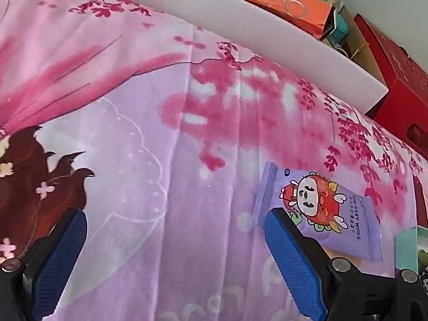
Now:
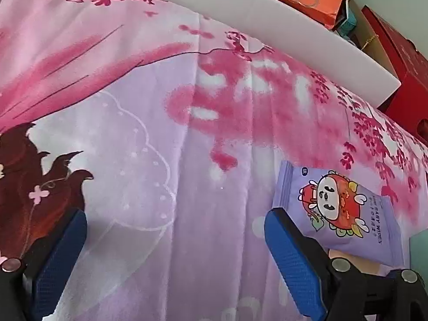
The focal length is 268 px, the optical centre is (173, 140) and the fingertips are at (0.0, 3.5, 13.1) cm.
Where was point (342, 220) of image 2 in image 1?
[321, 216]
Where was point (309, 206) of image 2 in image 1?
[289, 203]
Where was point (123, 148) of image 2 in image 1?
[120, 149]
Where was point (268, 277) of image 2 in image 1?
[251, 268]
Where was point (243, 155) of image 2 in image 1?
[230, 157]
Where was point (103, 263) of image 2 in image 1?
[102, 250]
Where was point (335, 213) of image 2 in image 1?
[314, 210]
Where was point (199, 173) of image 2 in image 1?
[189, 172]
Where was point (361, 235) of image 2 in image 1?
[339, 231]
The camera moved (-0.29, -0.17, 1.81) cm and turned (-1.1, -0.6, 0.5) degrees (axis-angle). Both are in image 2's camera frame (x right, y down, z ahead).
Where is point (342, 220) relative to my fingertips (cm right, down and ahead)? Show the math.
In image 1: (321, 216)
Lens distortion: too large to triangulate
Depth by eye ~ 13.0 cm
Right of the camera ~ 10.0 cm
Down from the camera ~ 4.7 cm
Offset = (right, down, depth) - fingertips = (10.0, 4.7, 13.0) - (0.0, 3.5, 13.1) = (10.0, 1.2, -0.1) cm
Between the fingers? no
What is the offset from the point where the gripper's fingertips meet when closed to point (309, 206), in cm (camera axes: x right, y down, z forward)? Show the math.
In image 1: (289, 203)
Lens distortion: too large to triangulate
Depth by eye ~ 13.9 cm
Right of the camera ~ 8.0 cm
Down from the camera ~ 3.8 cm
Offset = (right, down, depth) - fingertips = (8.0, 3.8, 13.9) - (0.0, 3.5, 13.1) = (8.0, 0.3, 0.8) cm
Between the fingers? no
